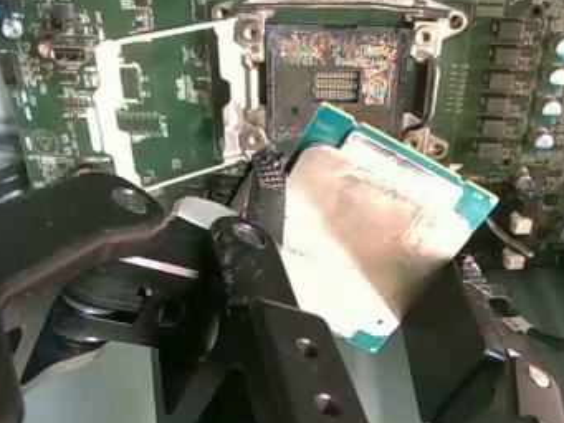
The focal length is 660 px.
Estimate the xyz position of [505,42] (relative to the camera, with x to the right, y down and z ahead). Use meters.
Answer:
(0.091, -0.069, 0.271)

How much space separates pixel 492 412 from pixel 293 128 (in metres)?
0.201

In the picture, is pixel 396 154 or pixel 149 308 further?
pixel 396 154

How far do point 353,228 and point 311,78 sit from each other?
150mm

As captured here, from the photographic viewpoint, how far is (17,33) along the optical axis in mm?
283

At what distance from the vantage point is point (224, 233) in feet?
0.373

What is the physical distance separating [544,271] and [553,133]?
0.075 metres

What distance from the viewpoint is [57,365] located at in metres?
0.096

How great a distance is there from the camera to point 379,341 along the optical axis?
15.9cm

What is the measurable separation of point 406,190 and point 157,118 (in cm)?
18.3

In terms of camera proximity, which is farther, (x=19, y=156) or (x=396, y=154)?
(x=19, y=156)

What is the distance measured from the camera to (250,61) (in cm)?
27.7

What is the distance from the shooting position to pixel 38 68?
292 millimetres

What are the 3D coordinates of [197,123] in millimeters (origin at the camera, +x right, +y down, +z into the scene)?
(-37, -39, 299)

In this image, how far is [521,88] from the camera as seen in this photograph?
281mm

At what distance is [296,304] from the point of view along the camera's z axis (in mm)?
100

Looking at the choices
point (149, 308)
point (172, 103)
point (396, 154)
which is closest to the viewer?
point (149, 308)

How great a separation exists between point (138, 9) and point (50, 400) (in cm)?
16.0

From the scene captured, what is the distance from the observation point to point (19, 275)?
0.261 ft

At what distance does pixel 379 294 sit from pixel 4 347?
98 millimetres

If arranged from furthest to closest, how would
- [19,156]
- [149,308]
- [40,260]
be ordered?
1. [19,156]
2. [149,308]
3. [40,260]

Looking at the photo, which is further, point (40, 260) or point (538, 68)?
point (538, 68)

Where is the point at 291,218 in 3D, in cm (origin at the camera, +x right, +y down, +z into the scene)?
(0.2, 0.2, 14.3)
